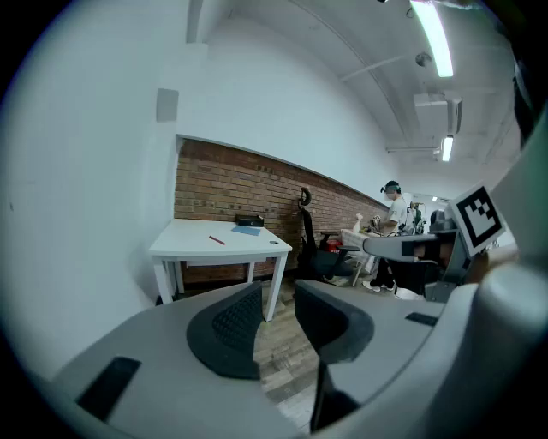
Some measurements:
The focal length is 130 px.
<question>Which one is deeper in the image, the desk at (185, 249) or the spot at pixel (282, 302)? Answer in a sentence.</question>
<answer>That's the spot at pixel (282, 302).</answer>
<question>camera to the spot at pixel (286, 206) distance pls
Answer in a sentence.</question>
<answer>It's roughly 1487 mm from the lens.</answer>
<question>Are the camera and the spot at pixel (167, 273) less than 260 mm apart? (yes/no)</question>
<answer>no</answer>
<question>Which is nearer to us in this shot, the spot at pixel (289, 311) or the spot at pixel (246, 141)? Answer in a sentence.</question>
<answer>That's the spot at pixel (246, 141).</answer>
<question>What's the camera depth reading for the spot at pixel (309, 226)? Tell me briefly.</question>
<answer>Around 1156 mm.</answer>
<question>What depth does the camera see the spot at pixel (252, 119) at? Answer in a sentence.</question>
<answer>I'd say 949 mm.</answer>
